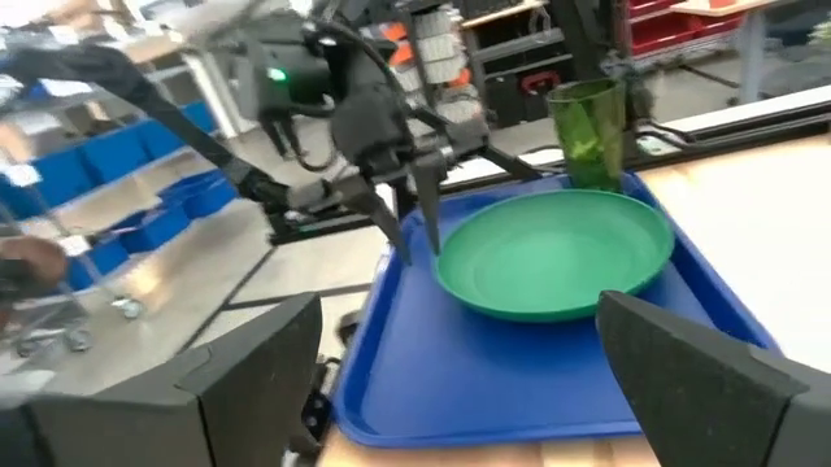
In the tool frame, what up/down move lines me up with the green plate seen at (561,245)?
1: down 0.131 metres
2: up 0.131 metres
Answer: 1
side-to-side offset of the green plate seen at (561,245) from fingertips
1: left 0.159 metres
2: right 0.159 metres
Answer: 2
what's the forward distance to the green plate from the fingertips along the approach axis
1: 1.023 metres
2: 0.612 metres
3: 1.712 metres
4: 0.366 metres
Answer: 4
